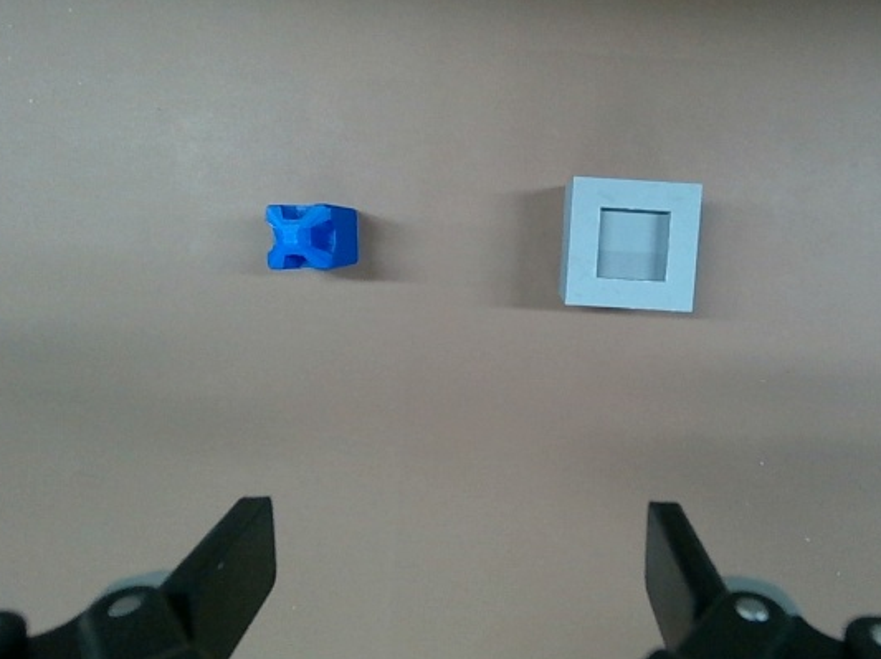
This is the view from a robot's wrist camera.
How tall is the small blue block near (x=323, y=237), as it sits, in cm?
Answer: 9.2
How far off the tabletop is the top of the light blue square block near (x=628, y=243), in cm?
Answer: 8.5
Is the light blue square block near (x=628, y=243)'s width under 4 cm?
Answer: nope
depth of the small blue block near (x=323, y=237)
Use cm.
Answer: 45.0
